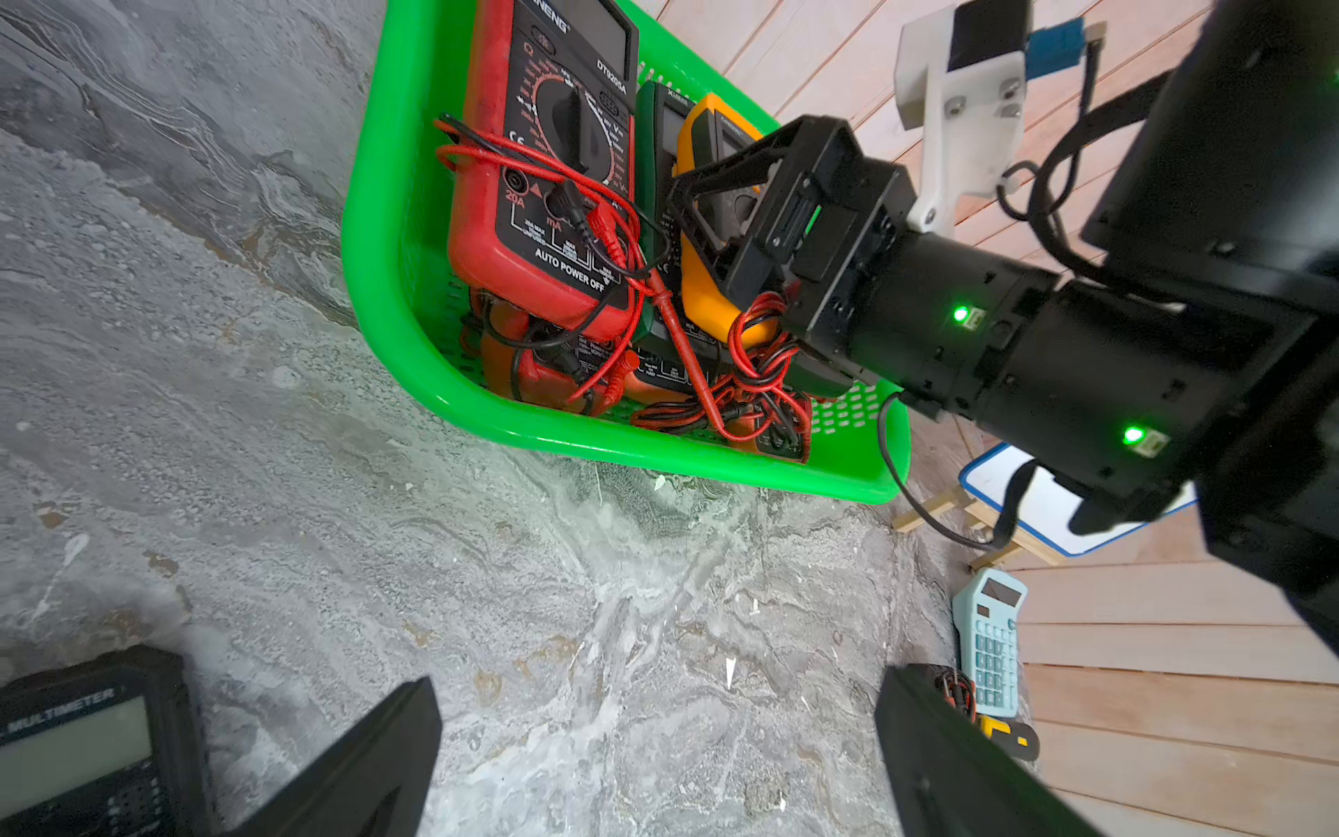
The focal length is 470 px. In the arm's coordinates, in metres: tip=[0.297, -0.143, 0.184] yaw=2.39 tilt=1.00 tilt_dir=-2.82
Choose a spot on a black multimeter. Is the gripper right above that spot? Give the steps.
Black multimeter: pixel (114, 704)
Going straight down, the gripper lands at: (442, 652)
Error right in the image ~ -0.102 m
Error up in the image ~ -0.010 m
Image right, in the arm's axes = (cos(yaw), sin(yaw)) = (cos(2.39), sin(2.39)) = (-0.731, 0.683)
Image up, in the arm's axes = (-sin(yaw), cos(yaw)) = (-0.683, -0.731)
Move = error right * image right + error up * image up = -0.102 * (-0.731, 0.683) + (-0.010) * (-0.683, -0.731) = (0.081, -0.062) m
Goal = tip + move = (0.297, -0.143) + (0.081, -0.062) = (0.378, -0.205) m
Distance to move = sqrt(0.081**2 + (-0.062)**2) = 0.102 m
Lined up (within 0.02 m)? 0.102 >= 0.02, so no
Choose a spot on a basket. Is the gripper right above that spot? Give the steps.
Basket: pixel (425, 30)
Going straight down, the gripper lands at: (442, 652)
Error right in the image ~ -0.065 m
Error up in the image ~ 0.226 m
Image right, in the arm's axes = (cos(yaw), sin(yaw)) = (cos(2.39), sin(2.39)) = (-0.731, 0.683)
Image up, in the arm's axes = (-sin(yaw), cos(yaw)) = (-0.683, -0.731)
Move = error right * image right + error up * image up = -0.065 * (-0.731, 0.683) + 0.226 * (-0.683, -0.731) = (-0.107, -0.210) m
Goal = tip + move = (0.297, -0.143) + (-0.107, -0.210) = (0.190, -0.353) m
Distance to move = sqrt((-0.107)**2 + (-0.210)**2) = 0.236 m
Lined up (within 0.02 m)? 0.236 >= 0.02, so no
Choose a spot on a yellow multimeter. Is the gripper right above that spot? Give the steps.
Yellow multimeter: pixel (718, 132)
Going straight down, the gripper lands at: (442, 652)
Error right in the image ~ 0.076 m
Error up in the image ~ 0.249 m
Image right, in the arm's axes = (cos(yaw), sin(yaw)) = (cos(2.39), sin(2.39)) = (-0.731, 0.683)
Image up, in the arm's axes = (-sin(yaw), cos(yaw)) = (-0.683, -0.731)
Move = error right * image right + error up * image up = 0.076 * (-0.731, 0.683) + 0.249 * (-0.683, -0.731) = (-0.226, -0.130) m
Goal = tip + move = (0.297, -0.143) + (-0.226, -0.130) = (0.071, -0.273) m
Distance to move = sqrt((-0.226)**2 + (-0.130)**2) = 0.261 m
Lined up (within 0.02 m)? 0.261 >= 0.02, so no
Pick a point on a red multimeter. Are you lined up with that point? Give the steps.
Red multimeter: pixel (551, 94)
Going straight down, the gripper lands at: (442, 652)
Error right in the image ~ -0.015 m, ignoring height (the point only appears right of the landing spot because of the viewpoint)
Error up in the image ~ 0.215 m
Image right, in the arm's axes = (cos(yaw), sin(yaw)) = (cos(2.39), sin(2.39)) = (-0.731, 0.683)
Image up, in the arm's axes = (-sin(yaw), cos(yaw)) = (-0.683, -0.731)
Move = error right * image right + error up * image up = -0.015 * (-0.731, 0.683) + 0.215 * (-0.683, -0.731) = (-0.136, -0.167) m
Goal = tip + move = (0.297, -0.143) + (-0.136, -0.167) = (0.161, -0.310) m
Distance to move = sqrt((-0.136)**2 + (-0.167)**2) = 0.215 m
Lined up (within 0.02 m)? 0.215 >= 0.02, so no
